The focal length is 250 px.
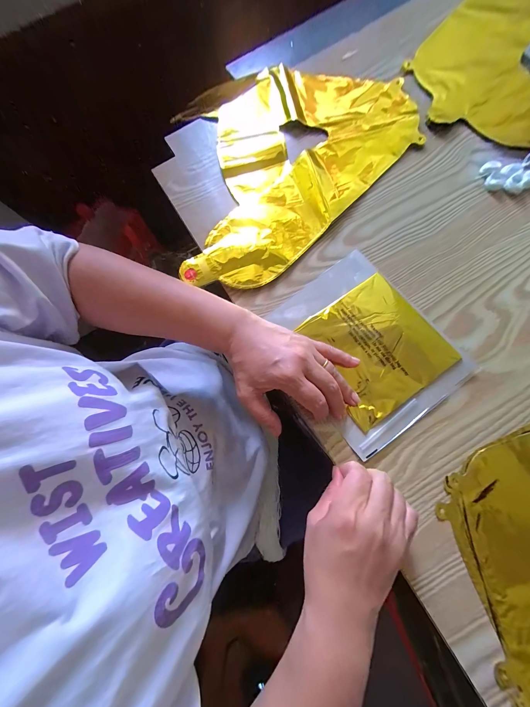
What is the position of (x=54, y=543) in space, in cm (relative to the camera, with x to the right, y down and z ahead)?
(-12.2, 11.0, 14.8)

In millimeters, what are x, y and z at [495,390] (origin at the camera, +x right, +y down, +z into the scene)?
(255, 40, 282)

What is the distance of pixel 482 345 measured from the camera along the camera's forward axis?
0.292 meters

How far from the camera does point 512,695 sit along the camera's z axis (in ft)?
0.723

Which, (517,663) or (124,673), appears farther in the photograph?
(517,663)

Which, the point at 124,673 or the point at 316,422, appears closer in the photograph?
the point at 124,673

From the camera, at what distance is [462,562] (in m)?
0.246

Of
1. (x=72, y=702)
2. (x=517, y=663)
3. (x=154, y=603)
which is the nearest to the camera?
(x=72, y=702)

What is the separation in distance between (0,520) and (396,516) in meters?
0.265

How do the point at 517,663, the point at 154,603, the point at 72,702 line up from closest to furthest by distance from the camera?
the point at 72,702, the point at 154,603, the point at 517,663

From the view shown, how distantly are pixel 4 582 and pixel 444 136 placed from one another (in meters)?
0.617

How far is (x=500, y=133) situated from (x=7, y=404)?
0.635 m

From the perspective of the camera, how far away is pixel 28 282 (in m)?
0.203

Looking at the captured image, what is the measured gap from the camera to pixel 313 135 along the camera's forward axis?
379 mm

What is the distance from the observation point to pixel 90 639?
0.440 ft

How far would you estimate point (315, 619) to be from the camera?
7.50 inches

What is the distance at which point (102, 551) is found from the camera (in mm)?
159

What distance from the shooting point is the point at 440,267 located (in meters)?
0.318

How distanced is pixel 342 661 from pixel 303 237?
15.60 inches

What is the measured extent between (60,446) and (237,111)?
49.9cm

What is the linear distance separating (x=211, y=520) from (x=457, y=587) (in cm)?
25.3

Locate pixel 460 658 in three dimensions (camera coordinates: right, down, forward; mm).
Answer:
(176, 275, 229)

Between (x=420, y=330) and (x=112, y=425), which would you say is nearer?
(x=112, y=425)
